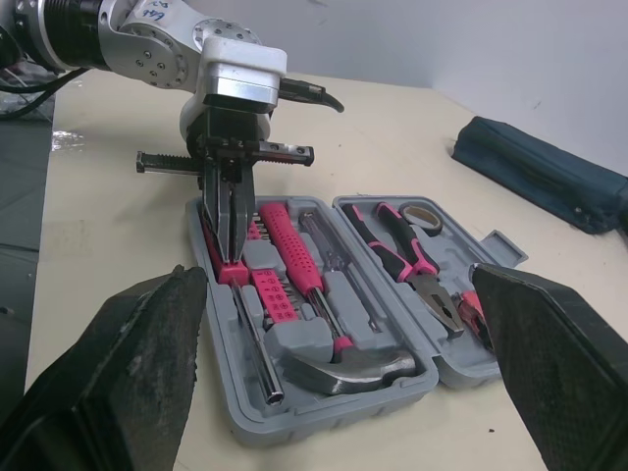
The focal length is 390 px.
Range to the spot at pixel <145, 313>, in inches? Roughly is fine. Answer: 3
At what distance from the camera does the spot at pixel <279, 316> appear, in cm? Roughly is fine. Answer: 23
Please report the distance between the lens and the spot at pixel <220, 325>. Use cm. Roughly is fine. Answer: 21
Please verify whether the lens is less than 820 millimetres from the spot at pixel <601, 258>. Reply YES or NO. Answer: YES
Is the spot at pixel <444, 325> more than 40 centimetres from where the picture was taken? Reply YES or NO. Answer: NO
